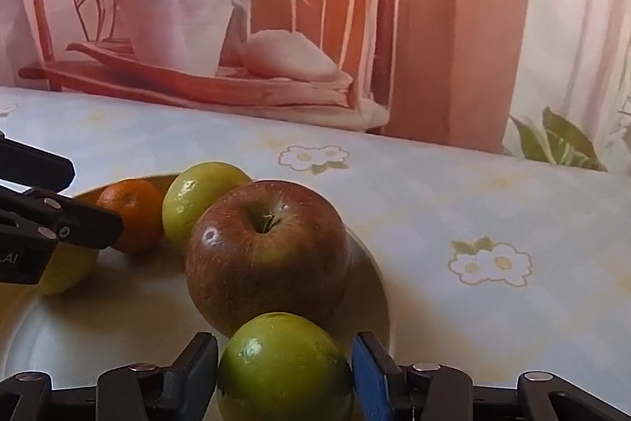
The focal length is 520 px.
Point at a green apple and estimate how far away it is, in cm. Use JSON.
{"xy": [283, 377], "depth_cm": 12.8}
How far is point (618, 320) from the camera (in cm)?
21.4
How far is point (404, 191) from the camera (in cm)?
30.4
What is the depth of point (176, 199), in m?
0.236
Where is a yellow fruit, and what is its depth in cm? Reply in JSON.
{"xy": [69, 265], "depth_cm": 21.7}
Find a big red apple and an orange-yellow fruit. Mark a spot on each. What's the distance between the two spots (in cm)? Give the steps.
Big red apple: at (268, 247), depth ≈ 18.1 cm
Orange-yellow fruit: at (138, 203), depth ≈ 24.4 cm
Difference across the image ≈ 6.8 cm
Depth difference = 24.4 - 18.1 = 6.3 cm
Distance = sqrt(difference across the image^2 + depth difference^2) = sqrt(6.8^2 + 6.3^2) = 9.3 cm
